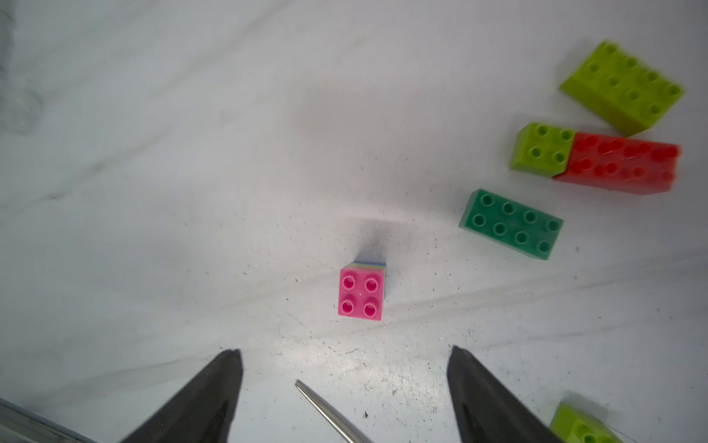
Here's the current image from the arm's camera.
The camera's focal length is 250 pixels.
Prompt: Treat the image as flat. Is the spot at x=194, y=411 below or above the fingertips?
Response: In the image, the spot at x=194, y=411 is below the fingertips.

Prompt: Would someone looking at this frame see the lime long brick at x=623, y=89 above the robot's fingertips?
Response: Yes.

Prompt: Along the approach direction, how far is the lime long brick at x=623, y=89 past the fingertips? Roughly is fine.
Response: Approximately 6 inches.

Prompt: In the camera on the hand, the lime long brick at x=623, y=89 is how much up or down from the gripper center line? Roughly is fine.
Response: Roughly 3 inches up.

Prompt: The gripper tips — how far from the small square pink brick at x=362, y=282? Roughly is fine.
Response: The fingertips are 3 inches from the small square pink brick at x=362, y=282.

